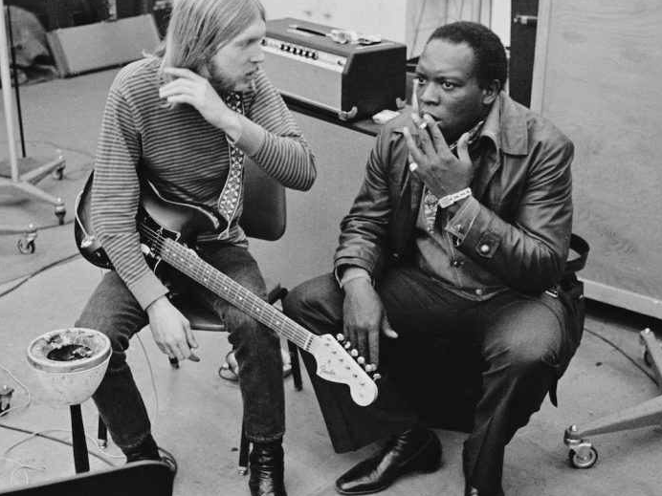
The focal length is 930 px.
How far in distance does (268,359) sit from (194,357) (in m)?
0.18

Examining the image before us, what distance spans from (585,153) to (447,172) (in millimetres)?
1049

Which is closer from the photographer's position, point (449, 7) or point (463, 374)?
point (463, 374)

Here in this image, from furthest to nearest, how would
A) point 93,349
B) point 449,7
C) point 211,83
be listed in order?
1. point 449,7
2. point 211,83
3. point 93,349

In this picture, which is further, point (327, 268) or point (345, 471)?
point (327, 268)

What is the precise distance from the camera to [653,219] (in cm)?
283

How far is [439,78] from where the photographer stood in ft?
6.88

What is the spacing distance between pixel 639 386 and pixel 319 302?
1061 millimetres

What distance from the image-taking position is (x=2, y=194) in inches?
150

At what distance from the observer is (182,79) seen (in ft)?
6.54

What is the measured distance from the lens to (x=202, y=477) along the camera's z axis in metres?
2.26

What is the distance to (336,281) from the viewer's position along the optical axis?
7.52ft

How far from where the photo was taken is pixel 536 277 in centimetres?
207

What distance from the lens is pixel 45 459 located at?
2319 mm

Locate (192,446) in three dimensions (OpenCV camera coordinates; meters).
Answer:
(-0.36, 0.51, 2.39)

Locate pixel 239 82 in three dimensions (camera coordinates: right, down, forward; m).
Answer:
(-0.21, -0.37, 2.10)

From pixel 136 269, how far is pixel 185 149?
0.31 meters

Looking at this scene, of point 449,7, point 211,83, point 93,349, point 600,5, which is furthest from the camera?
point 449,7

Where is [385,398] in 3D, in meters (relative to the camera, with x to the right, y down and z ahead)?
(0.13, 0.36, 2.24)

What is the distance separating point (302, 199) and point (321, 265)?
215 millimetres

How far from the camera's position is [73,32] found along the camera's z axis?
5.72 meters

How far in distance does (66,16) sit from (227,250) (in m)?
3.96
